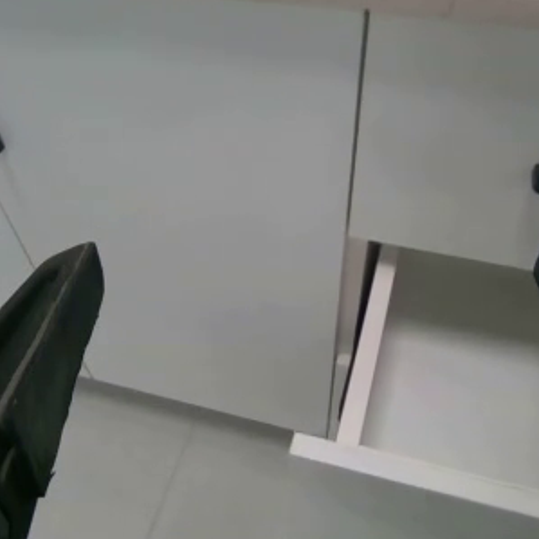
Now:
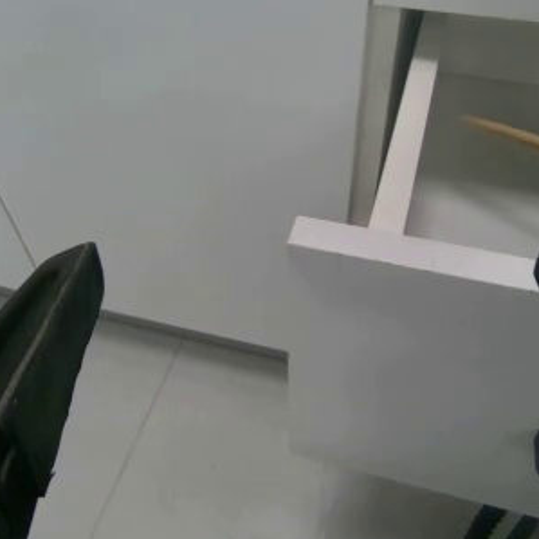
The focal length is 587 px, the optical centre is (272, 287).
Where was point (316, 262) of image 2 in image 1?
[307, 460]
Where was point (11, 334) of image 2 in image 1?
on the gripper
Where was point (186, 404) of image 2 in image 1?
[203, 466]
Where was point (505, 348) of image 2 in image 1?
[423, 509]
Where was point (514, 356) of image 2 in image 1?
[429, 512]
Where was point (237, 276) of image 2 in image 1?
[246, 376]
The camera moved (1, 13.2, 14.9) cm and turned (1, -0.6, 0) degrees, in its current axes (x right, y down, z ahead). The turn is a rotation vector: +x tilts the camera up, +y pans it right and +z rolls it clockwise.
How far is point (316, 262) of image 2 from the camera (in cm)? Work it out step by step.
Same point in image 1: (307, 460)
Lens distortion: small
Corrected for the turn = (307, 460) rotated by (-1, 0.6, 0) degrees = (313, 471)
Parallax in y = 471 − 262 = 209 px
Pixels from centre = 471 − 287 = 184 px
Depth = (focal length × move down − pixels from centre × move ahead) / parallax = (587 × 13.2 − 184 × 14.9) / 209 = (7748.4 − 2741.6) / 209 = 5006.8 / 209 = 24.0 cm
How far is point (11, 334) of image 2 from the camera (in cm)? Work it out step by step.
Same point in image 1: it moves with the camera, so can't triangulate
Depth ≈ 9.6 cm
